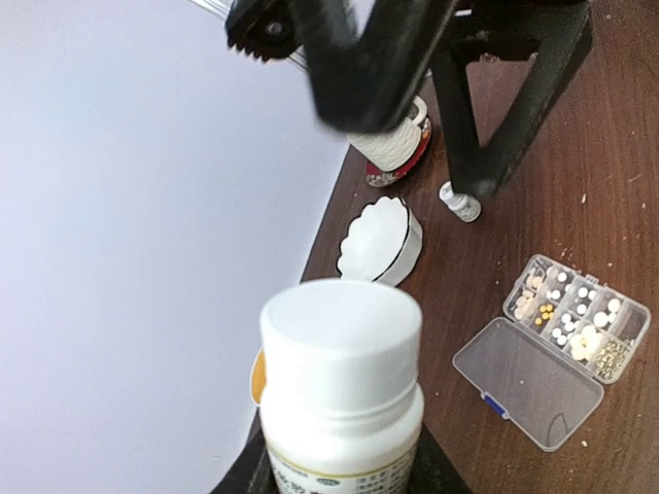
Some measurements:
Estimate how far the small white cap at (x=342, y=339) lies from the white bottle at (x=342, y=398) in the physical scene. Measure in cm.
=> The distance is about 0.9 cm.
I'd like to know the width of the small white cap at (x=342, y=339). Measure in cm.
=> It's about 2.5 cm across.
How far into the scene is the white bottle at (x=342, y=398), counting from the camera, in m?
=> Somewhere near 0.050 m.
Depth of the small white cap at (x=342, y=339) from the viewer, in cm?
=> Approximately 5.1 cm.
